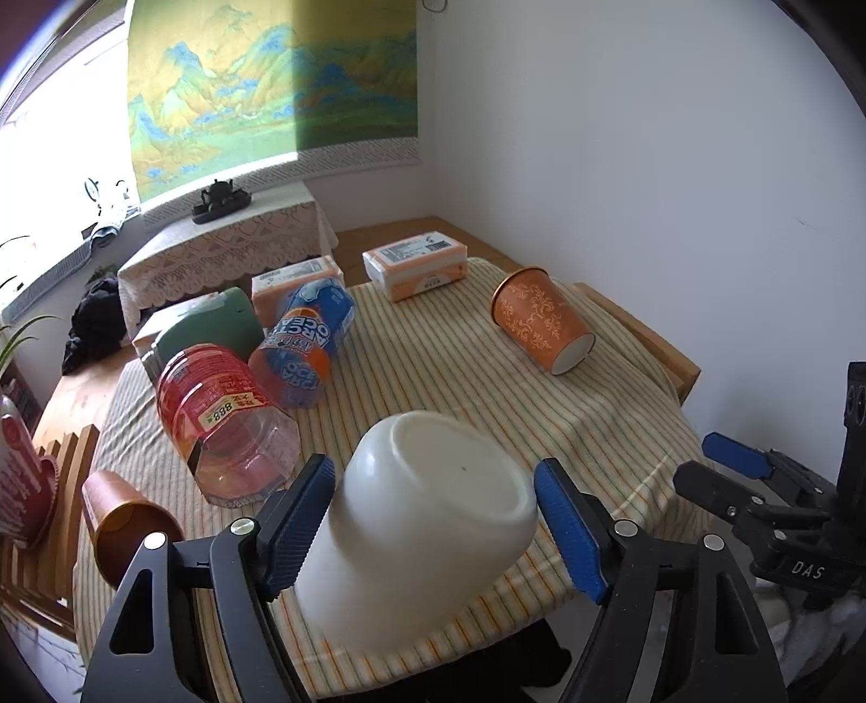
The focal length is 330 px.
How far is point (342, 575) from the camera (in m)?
0.097
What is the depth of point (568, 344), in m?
0.253
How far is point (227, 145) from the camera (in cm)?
106.0
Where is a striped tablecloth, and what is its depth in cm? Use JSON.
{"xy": [460, 379], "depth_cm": 29.1}
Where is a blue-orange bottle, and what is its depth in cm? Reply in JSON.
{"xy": [306, 346], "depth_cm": 24.1}
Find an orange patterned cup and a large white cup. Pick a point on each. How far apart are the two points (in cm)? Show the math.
Orange patterned cup: at (542, 325), depth ≈ 26.8 cm
Large white cup: at (422, 519), depth ≈ 8.5 cm
Offset in the image plane ≈ 12.1 cm
Depth offset = 26.8 - 8.5 = 18.3 cm
Straight-line distance = sqrt(offset in the image plane^2 + depth offset^2) = sqrt(12.1^2 + 18.3^2) = 21.9 cm
